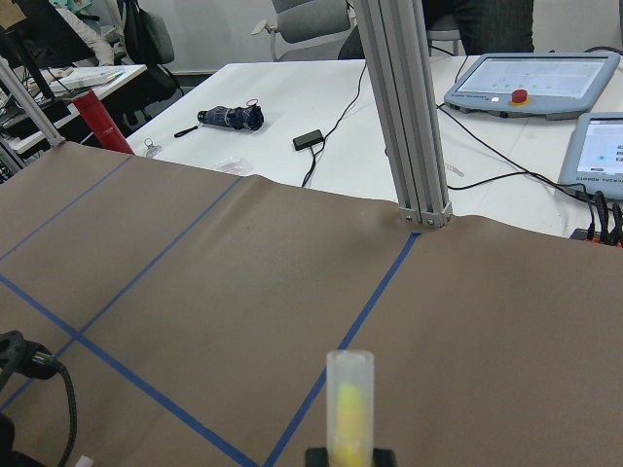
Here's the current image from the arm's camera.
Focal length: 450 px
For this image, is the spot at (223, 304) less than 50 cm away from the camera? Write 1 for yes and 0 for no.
0
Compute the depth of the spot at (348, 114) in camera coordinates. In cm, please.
116 cm
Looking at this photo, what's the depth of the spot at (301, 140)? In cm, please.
111 cm
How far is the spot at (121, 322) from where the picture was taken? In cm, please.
68 cm
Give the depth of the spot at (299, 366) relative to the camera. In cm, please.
53 cm
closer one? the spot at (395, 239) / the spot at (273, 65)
the spot at (395, 239)
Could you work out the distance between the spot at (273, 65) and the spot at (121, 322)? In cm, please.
117 cm
